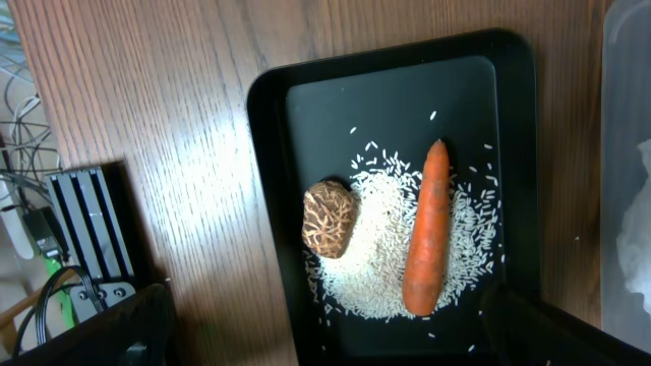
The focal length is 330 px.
Input: Lateral offset, tool tip to the black tray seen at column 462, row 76? Answer in centimetres.
Output: 9.8 cm to the right
Input: In gripper-forward terms, how far away is the carrot from the tips? Answer in centimetres.
Output: about 13.2 cm
Input: Check: the carrot lies to the left of the end effector?
Output: no
Input: How much approach distance remains between the fingertips and the black tray? Answer in centimetres.
Output: about 17.8 cm
Input: In the picture from the camera on the wrist, what's the up/down difference between the black tray and the gripper's direction line? Answer in centimetres.
Output: 3.7 cm up
